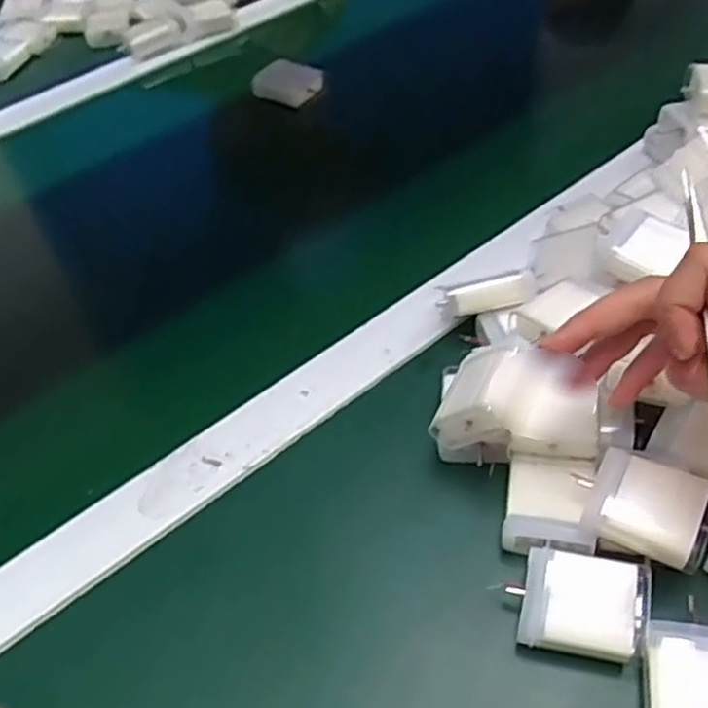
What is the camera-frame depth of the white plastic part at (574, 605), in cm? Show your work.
Edge pixels: (522, 596), (648, 618)
Actual size across the line of sight ≈ 5.5 cm
Size in the image = √((648 − 522)² + (618 − 596)²) = 128 px
Focal length ≈ 760 px
Distance = focal length × actual size / size in the image = 760 × 5.5 / 128 = 32.7 cm
